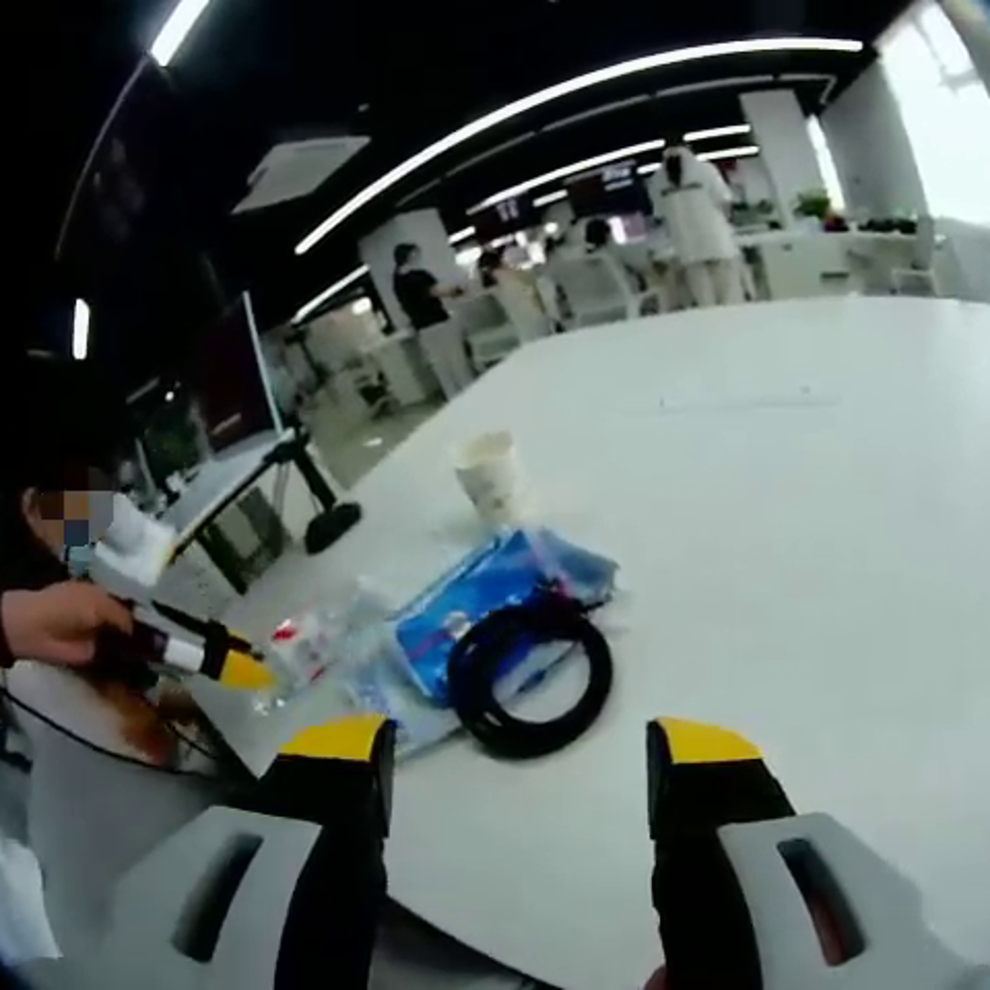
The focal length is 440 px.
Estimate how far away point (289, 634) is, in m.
0.34
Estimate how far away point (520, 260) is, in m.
3.22
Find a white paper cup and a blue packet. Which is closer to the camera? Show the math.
White paper cup: pixel (496, 485), depth ~ 40.5 cm
Blue packet: pixel (522, 562), depth ~ 33.0 cm
Compare the depths: 33.0 < 40.5
Closer: blue packet
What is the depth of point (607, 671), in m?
0.24
